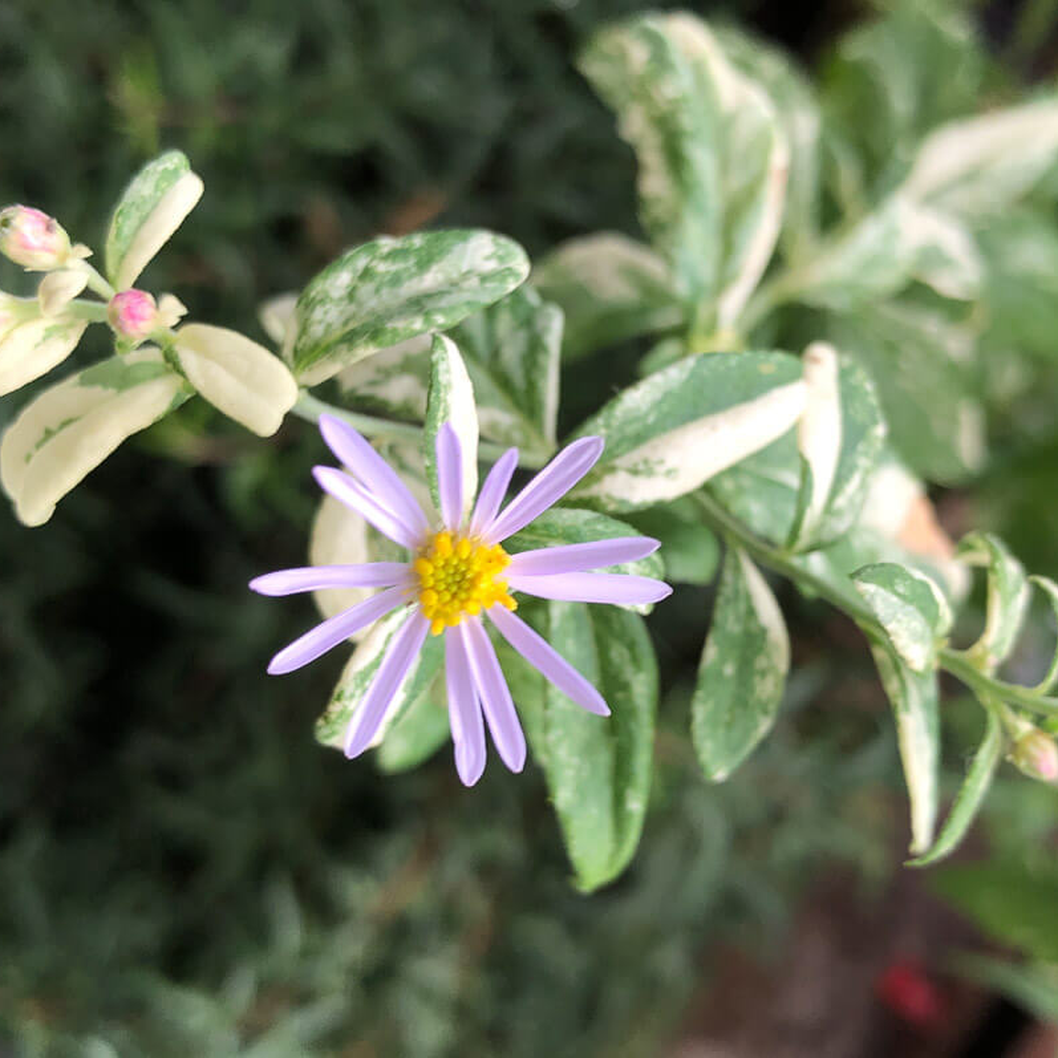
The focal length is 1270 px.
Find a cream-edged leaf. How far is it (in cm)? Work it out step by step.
Location: (82, 428)
Edge pixels: (4, 490), (163, 363)
Apparent size = sqrt((163 - 4)**2 + (490 - 363)**2) = 203 px
Physical size ~ 1.5 cm
Depth = focal length * physical size / apparent size = 1270 * 1.5 / 203 = 9.4 cm
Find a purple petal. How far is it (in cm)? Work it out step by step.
Location: (595, 587)
Edge pixels: (509, 583), (671, 591)
Apparent size = sqrt((671 - 509)**2 + (591 - 583)**2) = 162 px
Physical size ~ 1.1 cm
Depth = focal length * physical size / apparent size = 1270 * 1.1 / 162 = 8.6 cm
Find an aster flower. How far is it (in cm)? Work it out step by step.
Location: (458, 587)
Edge pixels: (255, 579), (663, 599)
Apparent size = sqrt((663 - 255)**2 + (599 - 579)**2) = 408 px
Physical size ~ 2.9 cm
Depth = focal length * physical size / apparent size = 1270 * 2.9 / 408 = 9.0 cm
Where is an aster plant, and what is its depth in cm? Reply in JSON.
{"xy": [632, 469], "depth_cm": 10.4}
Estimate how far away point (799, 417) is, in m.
0.110
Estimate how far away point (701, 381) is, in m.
0.107
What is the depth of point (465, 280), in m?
0.097
